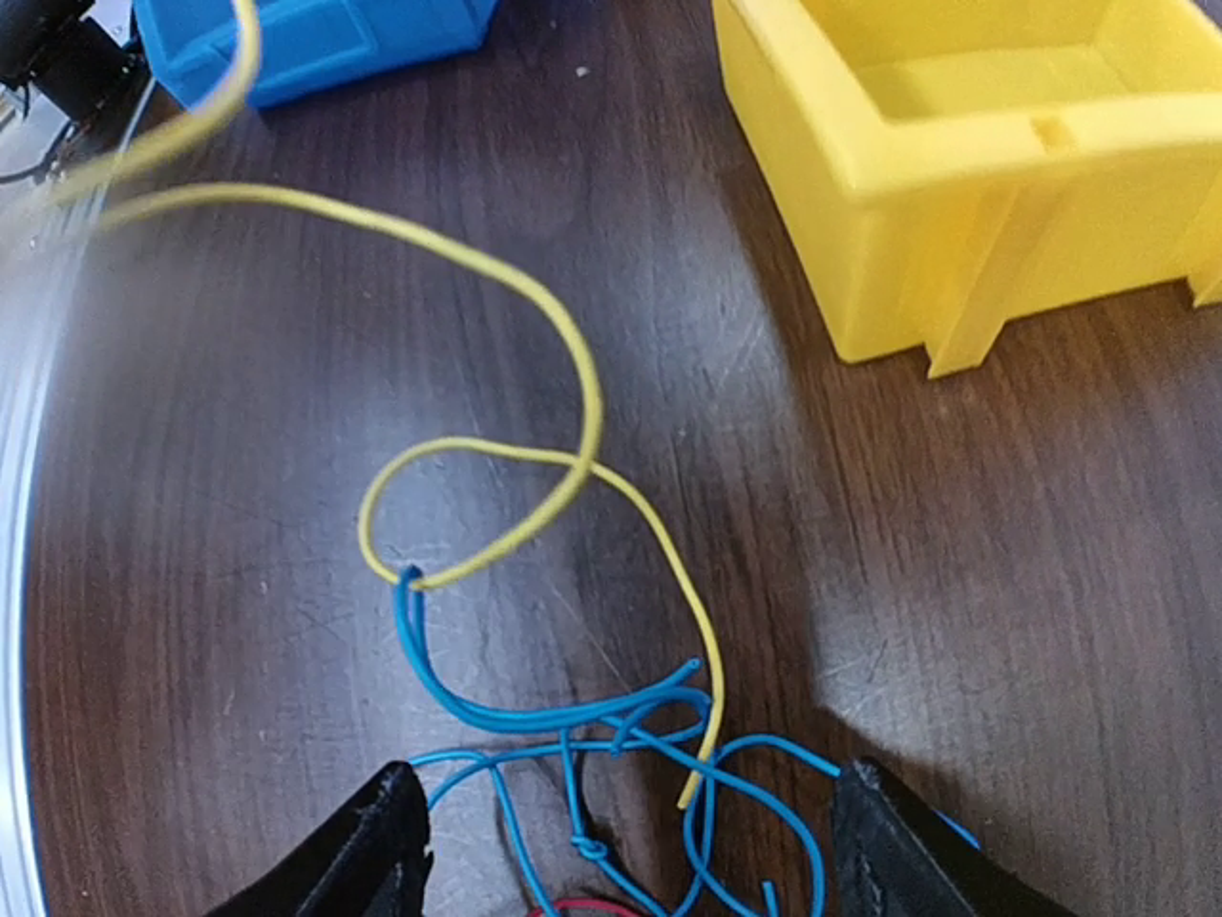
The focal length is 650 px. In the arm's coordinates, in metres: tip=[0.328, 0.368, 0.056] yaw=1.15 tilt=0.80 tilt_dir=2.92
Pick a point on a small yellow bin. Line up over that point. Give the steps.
Small yellow bin: pixel (982, 163)
Going straight down, the gripper lands at: (667, 771)
Gap right in the picture ≈ 0.058 m
Gap up in the picture ≈ 0.079 m
Picture right, in the arm's axes = (cos(yaw), sin(yaw)) = (cos(1.15), sin(1.15)) = (0.408, 0.913)
Picture up, in the arm's axes = (-sin(yaw), cos(yaw)) = (-0.913, 0.408)
Move = gap right × picture right + gap up × picture up = 0.058 × (0.408, 0.913) + 0.079 × (-0.913, 0.408) = (-0.048, 0.085) m
Target = tip + move = (0.328, 0.368) + (-0.048, 0.085) = (0.280, 0.453) m
Distance to move = √((-0.048)² + 0.085²) = 0.098 m
Lined up to begin with (within 0.02 m)? 0.098 ≥ 0.02, so no
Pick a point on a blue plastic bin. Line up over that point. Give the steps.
Blue plastic bin: pixel (319, 42)
Going straight down, the gripper lands at: (667, 771)
Gap right in the picture ≈ -0.118 m
Gap up in the picture ≈ 0.239 m
Picture right, in the arm's axes = (cos(yaw), sin(yaw)) = (cos(1.15), sin(1.15)) = (0.408, 0.913)
Picture up, in the arm's axes = (-sin(yaw), cos(yaw)) = (-0.913, 0.408)
Move = gap right × picture right + gap up × picture up = -0.118 × (0.408, 0.913) + 0.239 × (-0.913, 0.408) = (-0.266, -0.010) m
Target = tip + move = (0.328, 0.368) + (-0.266, -0.010) = (0.062, 0.358) m
Distance to move = √((-0.266)² + (-0.010)²) = 0.266 m
Lined up to begin with (within 0.02 m)? 0.266 ≥ 0.02, so no
